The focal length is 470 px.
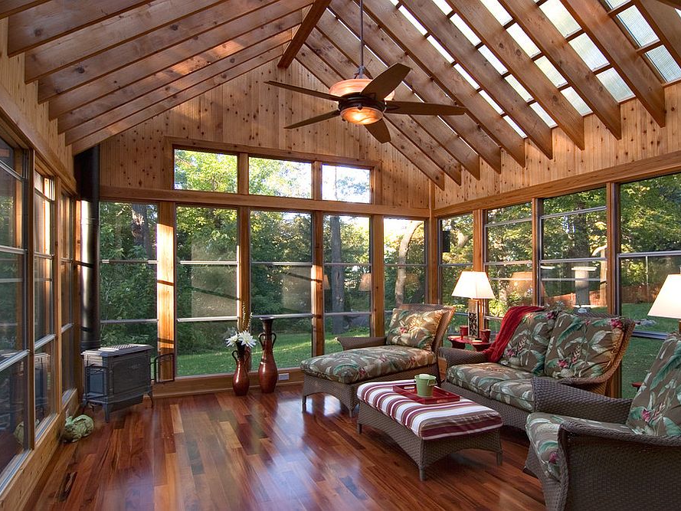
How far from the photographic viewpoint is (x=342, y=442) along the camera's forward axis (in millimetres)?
3841

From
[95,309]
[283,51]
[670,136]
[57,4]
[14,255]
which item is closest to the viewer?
[57,4]

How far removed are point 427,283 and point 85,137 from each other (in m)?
4.60

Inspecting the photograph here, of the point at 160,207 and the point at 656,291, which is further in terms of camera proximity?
the point at 160,207

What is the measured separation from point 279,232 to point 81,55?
3.35 m

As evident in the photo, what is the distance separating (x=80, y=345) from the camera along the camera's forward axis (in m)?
4.89

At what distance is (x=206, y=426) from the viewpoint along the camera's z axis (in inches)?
169

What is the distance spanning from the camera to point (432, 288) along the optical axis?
6.79m

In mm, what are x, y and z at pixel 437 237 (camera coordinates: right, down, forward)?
(1407, -268, 6808)

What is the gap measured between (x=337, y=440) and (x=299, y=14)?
4215 mm

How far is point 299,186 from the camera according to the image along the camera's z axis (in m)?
6.12

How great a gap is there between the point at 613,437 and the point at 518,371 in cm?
205

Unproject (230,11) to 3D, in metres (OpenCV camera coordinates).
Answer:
(-0.83, -1.84, 3.58)

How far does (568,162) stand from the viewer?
15.5ft

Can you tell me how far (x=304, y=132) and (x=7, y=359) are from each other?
4.26 metres

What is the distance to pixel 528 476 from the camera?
10.3 ft

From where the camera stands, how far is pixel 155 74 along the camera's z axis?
3948 mm

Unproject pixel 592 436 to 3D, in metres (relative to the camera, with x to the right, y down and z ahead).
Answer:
(1.18, 0.85, 2.17)

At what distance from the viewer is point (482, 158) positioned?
225 inches

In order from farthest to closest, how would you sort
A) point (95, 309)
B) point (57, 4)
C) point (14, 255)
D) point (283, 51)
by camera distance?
point (283, 51) > point (95, 309) > point (14, 255) > point (57, 4)

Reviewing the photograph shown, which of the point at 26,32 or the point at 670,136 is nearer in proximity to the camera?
the point at 26,32

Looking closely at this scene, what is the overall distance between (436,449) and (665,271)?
8.27 feet

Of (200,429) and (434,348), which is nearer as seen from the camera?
(200,429)
